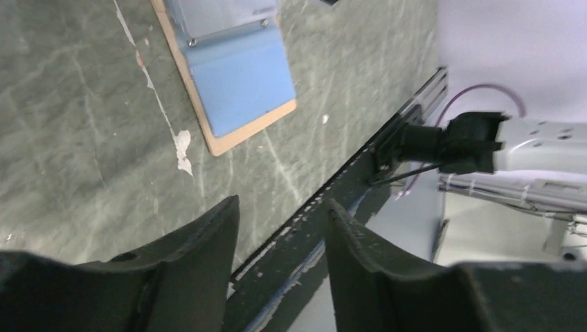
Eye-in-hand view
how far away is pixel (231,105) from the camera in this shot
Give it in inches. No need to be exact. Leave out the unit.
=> 9
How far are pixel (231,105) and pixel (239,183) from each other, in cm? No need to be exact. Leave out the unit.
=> 7
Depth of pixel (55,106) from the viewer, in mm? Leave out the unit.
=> 151
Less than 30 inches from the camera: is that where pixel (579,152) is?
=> yes
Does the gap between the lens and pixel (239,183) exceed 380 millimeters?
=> no
